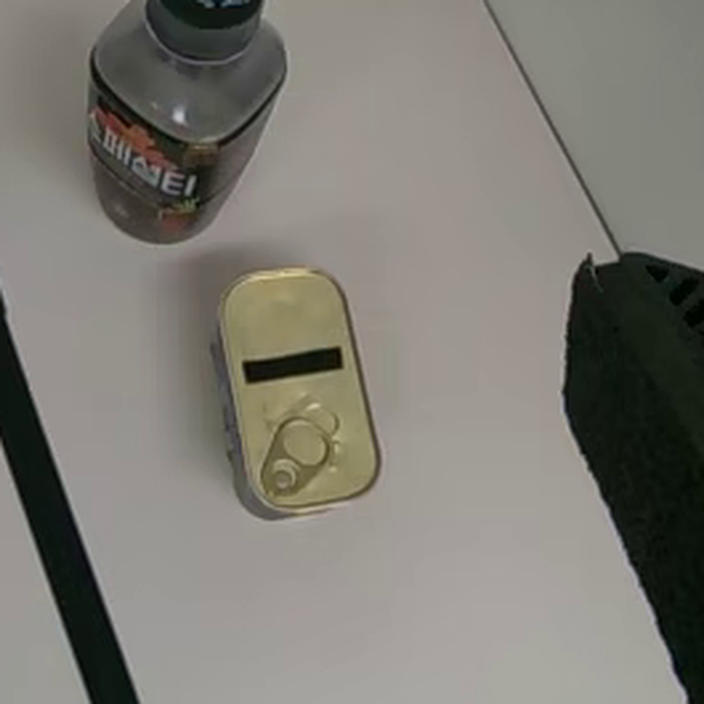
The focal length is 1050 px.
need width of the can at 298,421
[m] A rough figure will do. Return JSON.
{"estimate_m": 0.06}
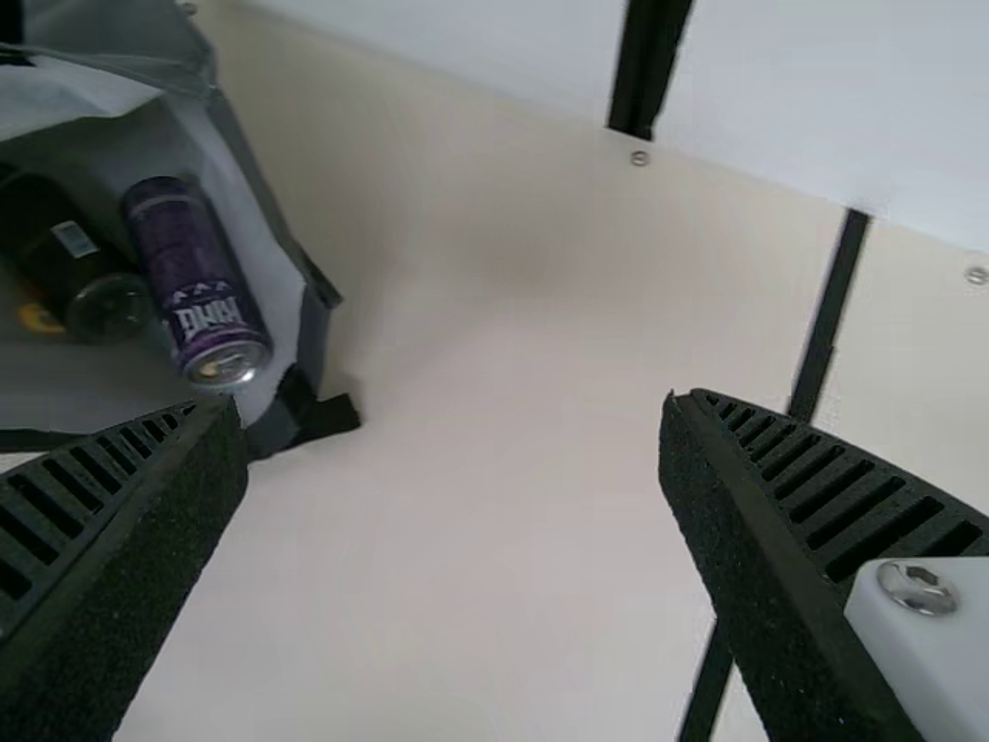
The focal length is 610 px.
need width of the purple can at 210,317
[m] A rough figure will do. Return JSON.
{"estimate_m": 0.06}
